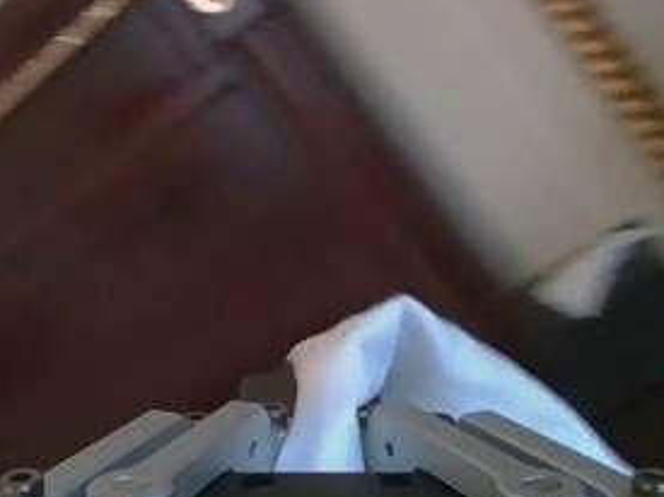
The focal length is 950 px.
Query: How far back from the lens is the point at x=488, y=218? Roughly is fine.
Result: Looks like 1191 millimeters.
Query: Say the depth of the point at x=39, y=389. Roughly is fine.
Result: Looks like 1192 millimeters.
Query: Depth estimate for the point at x=433, y=6, please. Roughly is fine.
Result: I'd say 1115 millimeters.
Query: what is distance of the point at x=206, y=39 to the camera
Roughly is fine.
Result: Somewhere near 1034 millimeters.
Query: Please tell me the depth of the point at x=537, y=39 as seen from the camera. Roughly is fine.
Result: 1122 millimeters or so.
Query: What is the direct line distance between the point at x=537, y=39 and the point at x=206, y=39? Roughly is fine.
Result: 392 millimeters
Query: What is the distance between the camera and the point at x=191, y=143? Roughly is fine.
Result: Close to 1074 millimeters.
Query: Give me the direct distance from the point at x=433, y=6 to the point at x=488, y=218. Roughly is fine.
Result: ~271 millimeters
